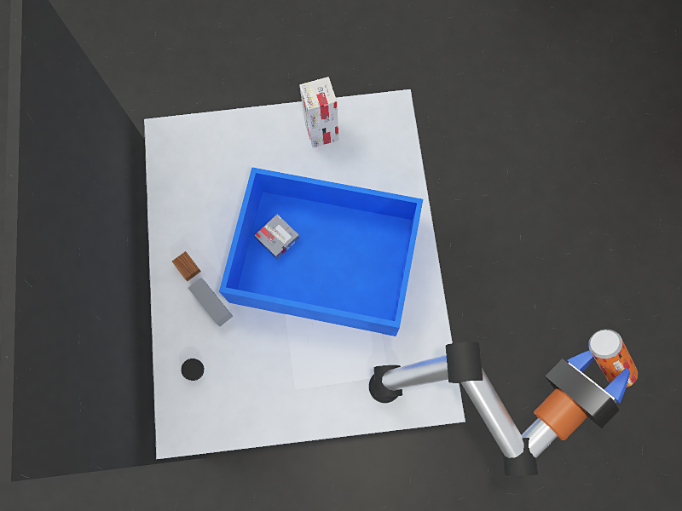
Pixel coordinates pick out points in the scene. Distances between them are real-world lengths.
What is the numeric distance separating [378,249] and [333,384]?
1.099 feet

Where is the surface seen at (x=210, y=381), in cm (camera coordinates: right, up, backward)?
(-29.7, -28.7, -147.4)

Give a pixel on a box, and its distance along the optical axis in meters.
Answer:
(320, 111), 1.467 meters

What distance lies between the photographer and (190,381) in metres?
1.475

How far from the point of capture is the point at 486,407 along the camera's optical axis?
1.047 meters

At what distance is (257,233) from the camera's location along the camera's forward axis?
5.039 feet

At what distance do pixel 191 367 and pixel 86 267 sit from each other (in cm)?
34.7

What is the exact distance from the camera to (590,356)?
3.672 feet

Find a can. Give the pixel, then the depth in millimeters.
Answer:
[612, 355], 1040 millimeters

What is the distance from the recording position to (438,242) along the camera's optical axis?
225.3 centimetres

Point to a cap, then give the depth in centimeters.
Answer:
[192,369], 146.3 centimeters

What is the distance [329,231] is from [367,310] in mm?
215

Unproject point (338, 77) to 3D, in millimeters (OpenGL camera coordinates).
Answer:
(-8, 671, -2438)

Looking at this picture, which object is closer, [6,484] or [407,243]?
[407,243]

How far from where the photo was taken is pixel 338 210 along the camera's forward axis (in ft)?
5.183

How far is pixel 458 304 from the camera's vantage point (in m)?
2.192

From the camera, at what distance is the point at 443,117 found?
2386 millimetres

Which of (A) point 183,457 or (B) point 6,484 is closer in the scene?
(A) point 183,457

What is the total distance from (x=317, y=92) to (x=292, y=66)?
3.513 ft

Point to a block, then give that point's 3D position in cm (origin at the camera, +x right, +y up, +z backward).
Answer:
(210,301), at (-29.9, -10.6, -147.7)

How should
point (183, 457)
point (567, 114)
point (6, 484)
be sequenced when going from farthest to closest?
point (567, 114), point (6, 484), point (183, 457)
